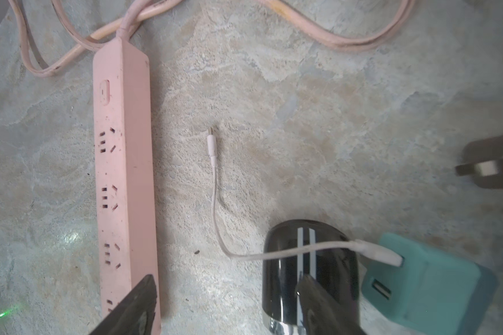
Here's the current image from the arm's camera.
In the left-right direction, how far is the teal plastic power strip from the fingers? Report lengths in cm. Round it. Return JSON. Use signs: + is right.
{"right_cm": 11}
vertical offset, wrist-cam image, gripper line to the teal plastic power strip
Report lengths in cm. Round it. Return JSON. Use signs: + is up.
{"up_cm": -1}
